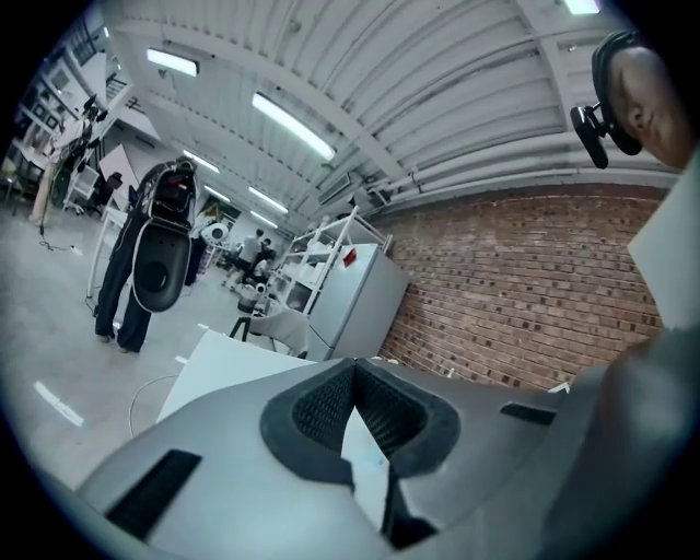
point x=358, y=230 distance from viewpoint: 191 centimetres
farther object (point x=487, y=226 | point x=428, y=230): point x=428, y=230
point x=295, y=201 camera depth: 394 centimetres
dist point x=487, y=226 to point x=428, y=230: 64 centimetres
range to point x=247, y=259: 358 centimetres
